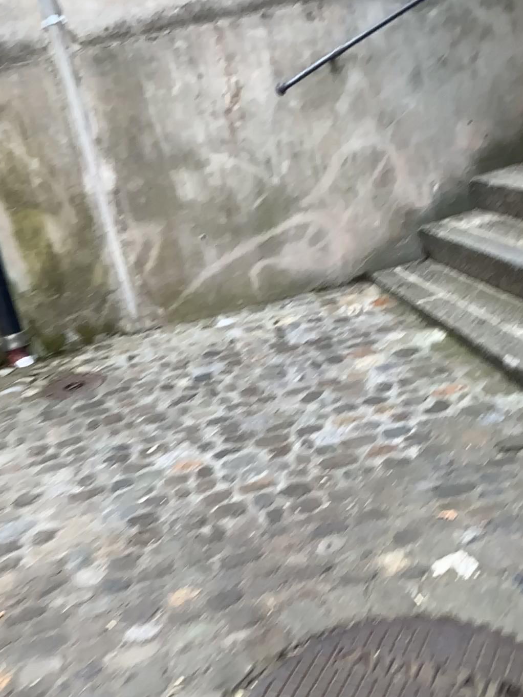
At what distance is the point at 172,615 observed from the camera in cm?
191

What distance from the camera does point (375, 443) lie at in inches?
96.0

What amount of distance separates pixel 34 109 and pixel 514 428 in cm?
254

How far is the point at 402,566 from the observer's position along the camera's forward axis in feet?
6.22

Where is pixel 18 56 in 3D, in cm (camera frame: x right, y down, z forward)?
(-106, -128, 363)

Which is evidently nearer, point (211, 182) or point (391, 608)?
point (391, 608)

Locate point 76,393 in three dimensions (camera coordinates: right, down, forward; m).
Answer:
(-0.72, 0.18, 3.24)

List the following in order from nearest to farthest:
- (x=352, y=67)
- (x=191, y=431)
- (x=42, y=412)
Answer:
1. (x=191, y=431)
2. (x=42, y=412)
3. (x=352, y=67)

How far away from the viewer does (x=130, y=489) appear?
2491 millimetres

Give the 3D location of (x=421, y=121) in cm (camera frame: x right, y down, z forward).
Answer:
(77, -109, 389)

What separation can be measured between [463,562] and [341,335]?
1.49 metres

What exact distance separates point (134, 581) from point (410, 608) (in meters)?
0.71

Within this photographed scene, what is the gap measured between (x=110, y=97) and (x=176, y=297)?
95 centimetres

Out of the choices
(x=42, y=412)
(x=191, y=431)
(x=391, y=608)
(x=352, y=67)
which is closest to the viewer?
(x=391, y=608)

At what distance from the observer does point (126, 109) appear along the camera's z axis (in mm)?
3725

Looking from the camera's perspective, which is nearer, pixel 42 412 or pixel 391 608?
pixel 391 608

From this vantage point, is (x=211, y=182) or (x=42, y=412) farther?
(x=211, y=182)

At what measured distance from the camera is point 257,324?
3549mm

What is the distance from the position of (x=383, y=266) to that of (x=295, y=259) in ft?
1.41

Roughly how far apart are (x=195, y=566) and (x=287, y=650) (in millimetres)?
409

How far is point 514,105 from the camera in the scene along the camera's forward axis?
3.93 metres

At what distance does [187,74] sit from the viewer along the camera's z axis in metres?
3.72

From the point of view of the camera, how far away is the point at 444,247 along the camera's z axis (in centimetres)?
373
